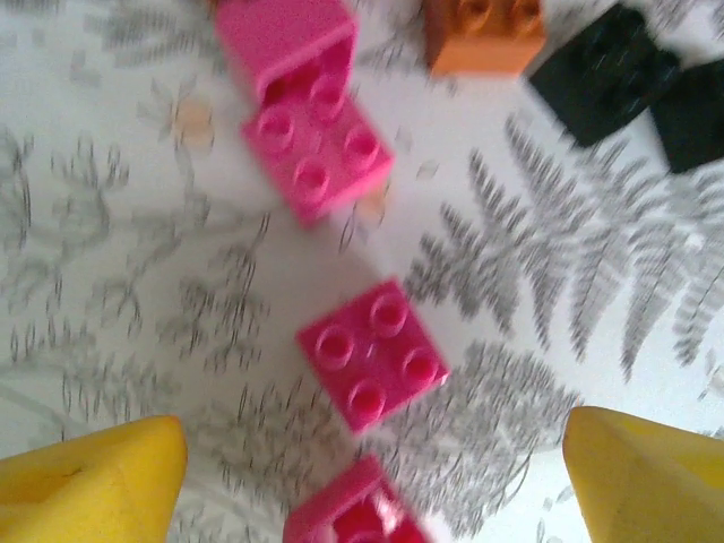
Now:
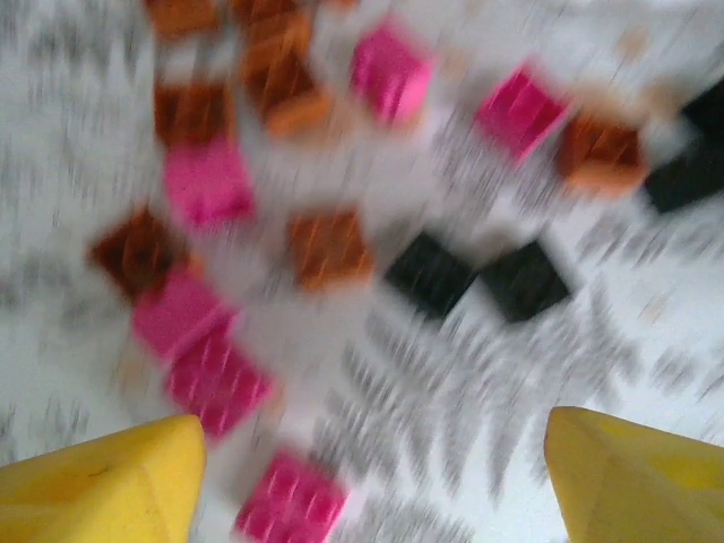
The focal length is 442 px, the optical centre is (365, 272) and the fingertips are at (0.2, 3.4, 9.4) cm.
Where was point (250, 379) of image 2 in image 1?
[365, 146]
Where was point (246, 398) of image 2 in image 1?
[357, 168]
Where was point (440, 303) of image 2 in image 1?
[615, 110]
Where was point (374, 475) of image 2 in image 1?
[487, 314]
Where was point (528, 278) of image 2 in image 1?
out of view
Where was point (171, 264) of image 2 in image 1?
out of view
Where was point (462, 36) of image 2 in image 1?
out of view
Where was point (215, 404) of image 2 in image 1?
[315, 166]
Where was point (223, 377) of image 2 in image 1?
[329, 135]
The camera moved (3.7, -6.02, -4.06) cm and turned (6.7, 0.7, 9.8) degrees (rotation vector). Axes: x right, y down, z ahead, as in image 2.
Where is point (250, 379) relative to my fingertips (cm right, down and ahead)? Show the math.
Match in image 1: (365, 146)
Lens distortion: small
With the camera's turn undone = (365, 146) rotated by (-6.7, -0.7, -9.8) degrees = (343, 202)
Parallax in y = 202 - 379 = -177 px
Pixels from centre = 202 - 272 = -70 px
Depth = (focal length × move down - pixels from centre × move ahead) / parallax = (442 × (-6.02) - (-70) × (-4.06)) / (-177) = (-2660.84 - 284.2) / (-177) = -2945.04 / (-177) = 16.6 cm
Right of the camera = (x - centre x) × depth / focal length = (250 - 365) × 16.6 / 442 = -4.3 cm
Down from the camera = (y - centre y) × depth / focal length = (379 - 272) × 16.6 / 442 = 4.0 cm
Offset = (right, down, depth) - fingertips = (-4.3, 4.0, 16.6) - (0.2, 3.4, 9.4) = (-4.5, 0.6, 7.2) cm
If I closed now, would that point be between the fingertips? no
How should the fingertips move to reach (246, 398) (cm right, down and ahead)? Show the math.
Match in image 1: (357, 168)
Lens distortion: small
With the camera's turn undone = (357, 168) rotated by (-6.7, -0.7, -9.8) degrees = (339, 224)
Parallax in y = 224 - 398 = -174 px
Pixels from centre = 224 - 272 = -48 px
Depth = (focal length × move down - pixels from centre × move ahead) / parallax = (442 × (-6.02) - (-48) × (-4.06)) / (-174) = (-2660.84 - 194.88) / (-174) = -2855.72 / (-174) = 16.4 cm
Right of the camera = (x - centre x) × depth / focal length = (246 - 365) × 16.4 / 442 = -4.4 cm
Down from the camera = (y - centre y) × depth / focal length = (398 - 272) × 16.4 / 442 = 4.7 cm
Offset = (right, down, depth) - fingertips = (-4.4, 4.7, 16.4) - (0.2, 3.4, 9.4) = (-4.6, 1.3, 7.0) cm
If I closed now, would that point be between the fingertips? no
